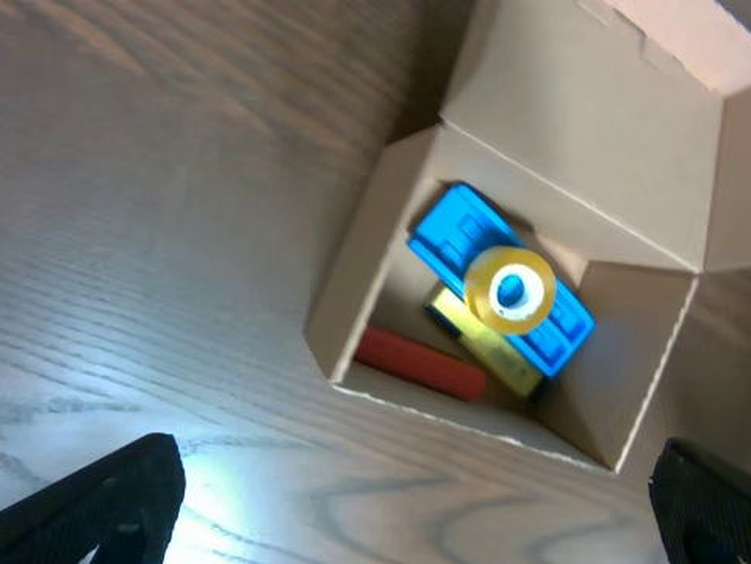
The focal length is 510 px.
| the blue plastic block at 460,227 offset left or right of the jaws (centimetres) | right: 3.0 |
| forward distance from fingertips along the gripper's axis to the blue plastic block at 460,227 (centimetres) | 23.8 |
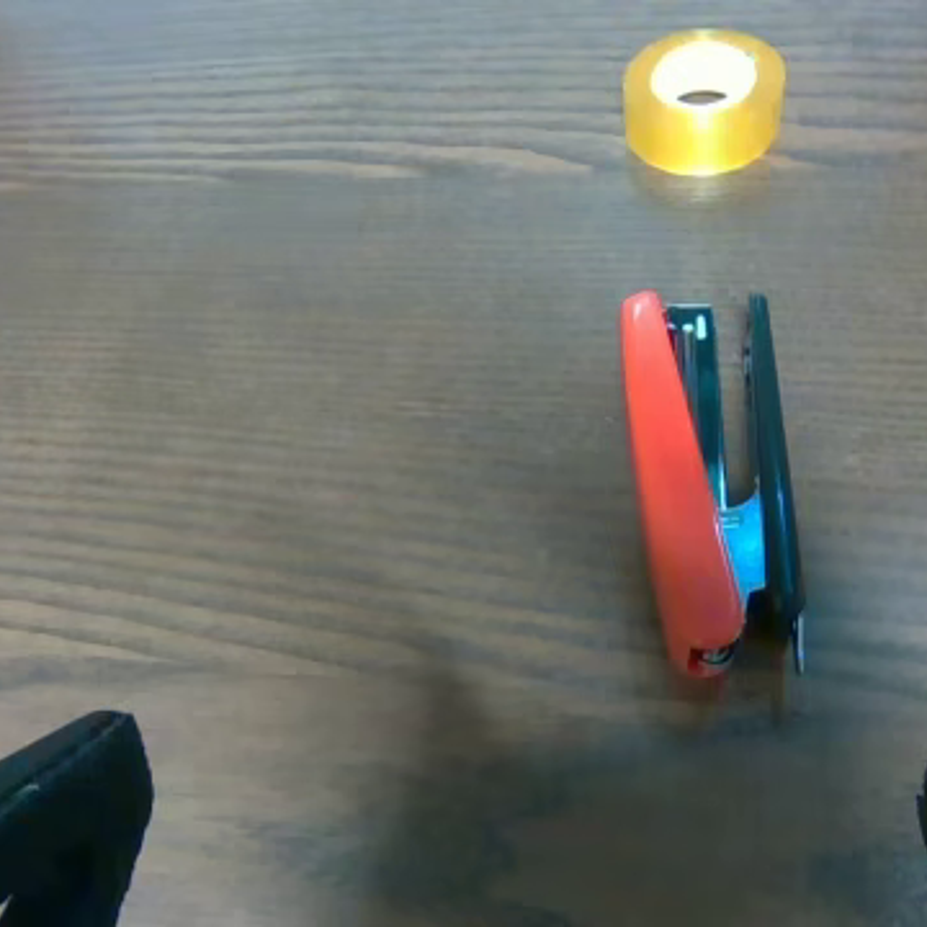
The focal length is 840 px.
| the tape roll at 709,75 offset left or right of the jaws (centimetres) | right: 6.0 |
| forward distance from fingertips along the gripper's axis to the tape roll at 709,75 (centimetres) | 23.5 |
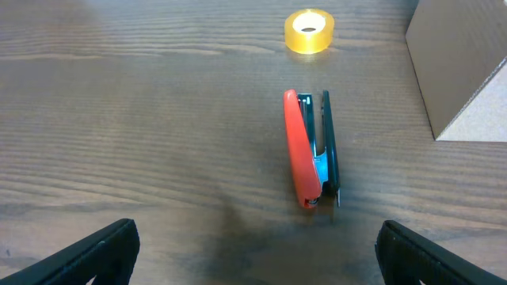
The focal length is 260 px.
| the stapler at 314,166 offset left or right of the jaws (centimetres) | right: 4.2 |
| forward distance from fingertips along the gripper's axis to the stapler at 314,166 (centimetres) | 8.5 |
